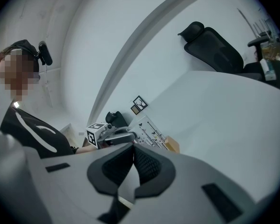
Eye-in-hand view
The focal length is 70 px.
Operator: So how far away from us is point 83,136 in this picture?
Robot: Approximately 2.454 m.
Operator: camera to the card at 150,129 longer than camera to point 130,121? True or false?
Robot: false
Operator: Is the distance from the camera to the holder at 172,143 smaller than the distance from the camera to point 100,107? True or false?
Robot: true
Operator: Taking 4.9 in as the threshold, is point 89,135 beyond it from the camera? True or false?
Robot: true
